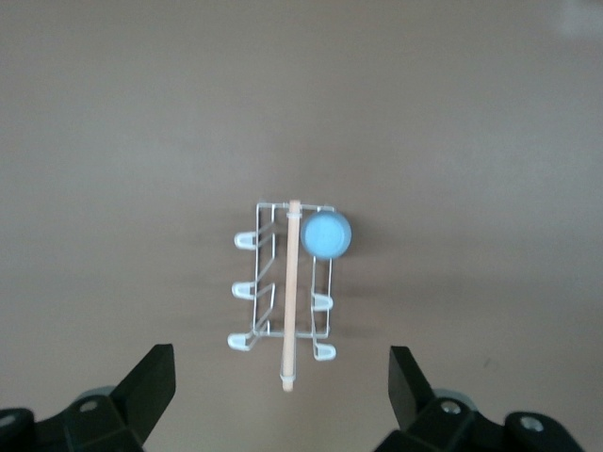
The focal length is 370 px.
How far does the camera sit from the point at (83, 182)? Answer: Approximately 0.623 m
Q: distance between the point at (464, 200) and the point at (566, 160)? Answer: Approximately 0.187 m
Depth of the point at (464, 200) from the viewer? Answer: Approximately 0.632 m
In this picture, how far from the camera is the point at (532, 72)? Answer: Approximately 0.609 m
